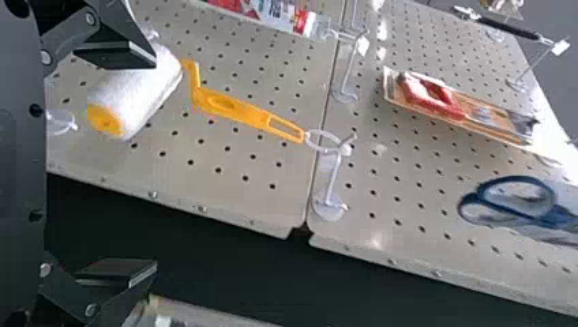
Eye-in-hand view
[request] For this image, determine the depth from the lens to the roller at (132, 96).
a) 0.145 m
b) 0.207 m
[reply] b) 0.207 m
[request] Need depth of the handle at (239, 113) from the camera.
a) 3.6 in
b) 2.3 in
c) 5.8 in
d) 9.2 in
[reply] d) 9.2 in
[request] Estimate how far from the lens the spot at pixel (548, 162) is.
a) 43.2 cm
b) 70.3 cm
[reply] a) 43.2 cm
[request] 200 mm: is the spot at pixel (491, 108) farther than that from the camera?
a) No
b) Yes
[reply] b) Yes
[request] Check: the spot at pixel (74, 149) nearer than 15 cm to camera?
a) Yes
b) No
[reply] b) No
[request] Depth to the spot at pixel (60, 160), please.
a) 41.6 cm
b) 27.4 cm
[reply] b) 27.4 cm
